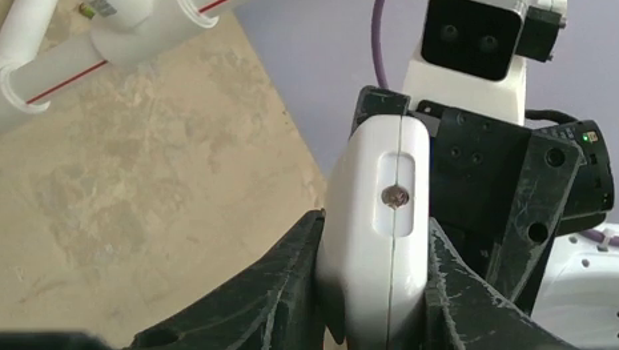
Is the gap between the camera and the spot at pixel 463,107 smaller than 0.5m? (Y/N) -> Y
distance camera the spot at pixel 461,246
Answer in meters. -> 0.246
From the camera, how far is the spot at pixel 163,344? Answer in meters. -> 0.075
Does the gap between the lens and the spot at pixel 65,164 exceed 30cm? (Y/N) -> Y
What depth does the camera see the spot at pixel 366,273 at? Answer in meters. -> 0.102
